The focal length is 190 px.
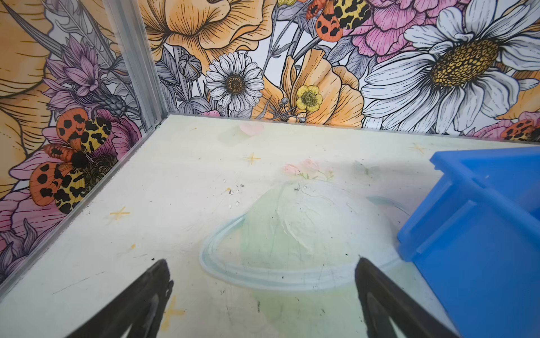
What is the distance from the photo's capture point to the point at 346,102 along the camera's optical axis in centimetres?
43.0

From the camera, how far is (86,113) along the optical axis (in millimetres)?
303

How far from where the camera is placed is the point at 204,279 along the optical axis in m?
0.19

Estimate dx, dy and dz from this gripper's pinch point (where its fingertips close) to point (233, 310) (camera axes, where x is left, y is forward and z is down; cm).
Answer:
(2.6, 7.8, 7.4)

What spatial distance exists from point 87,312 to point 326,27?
19.04 inches

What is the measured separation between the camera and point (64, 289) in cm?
17.8

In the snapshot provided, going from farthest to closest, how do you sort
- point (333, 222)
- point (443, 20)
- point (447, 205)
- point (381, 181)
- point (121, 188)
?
point (443, 20)
point (381, 181)
point (121, 188)
point (333, 222)
point (447, 205)

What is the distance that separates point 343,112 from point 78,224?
49.5 centimetres

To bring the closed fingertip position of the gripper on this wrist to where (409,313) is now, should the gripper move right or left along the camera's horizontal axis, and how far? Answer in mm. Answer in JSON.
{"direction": "right", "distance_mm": 49}

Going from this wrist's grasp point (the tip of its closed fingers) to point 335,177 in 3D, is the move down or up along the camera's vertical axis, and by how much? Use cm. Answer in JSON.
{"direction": "up", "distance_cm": 2.9}

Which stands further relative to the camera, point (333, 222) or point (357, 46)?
point (357, 46)

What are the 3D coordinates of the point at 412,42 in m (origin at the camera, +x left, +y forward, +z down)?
(-0.276, 0.350, -0.208)

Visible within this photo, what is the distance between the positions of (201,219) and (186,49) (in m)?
0.33

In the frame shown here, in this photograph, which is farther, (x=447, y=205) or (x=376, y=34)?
(x=376, y=34)

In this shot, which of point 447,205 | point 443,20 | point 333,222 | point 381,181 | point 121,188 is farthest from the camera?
point 443,20

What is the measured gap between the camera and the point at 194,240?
0.22m

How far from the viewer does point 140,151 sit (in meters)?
0.33

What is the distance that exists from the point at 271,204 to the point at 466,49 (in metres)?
0.45

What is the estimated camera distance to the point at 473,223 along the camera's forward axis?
14.7 centimetres

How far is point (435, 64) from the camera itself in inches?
14.49

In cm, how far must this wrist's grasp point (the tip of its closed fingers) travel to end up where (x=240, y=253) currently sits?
12.6

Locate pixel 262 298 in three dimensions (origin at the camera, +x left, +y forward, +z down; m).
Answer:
(0.001, 0.180, 0.120)

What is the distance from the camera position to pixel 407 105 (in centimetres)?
41.9

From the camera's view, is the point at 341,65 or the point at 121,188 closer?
the point at 121,188

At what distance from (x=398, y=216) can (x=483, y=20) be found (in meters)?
0.36

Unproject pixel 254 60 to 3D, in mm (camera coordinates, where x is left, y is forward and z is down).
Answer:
(20, 395, -198)
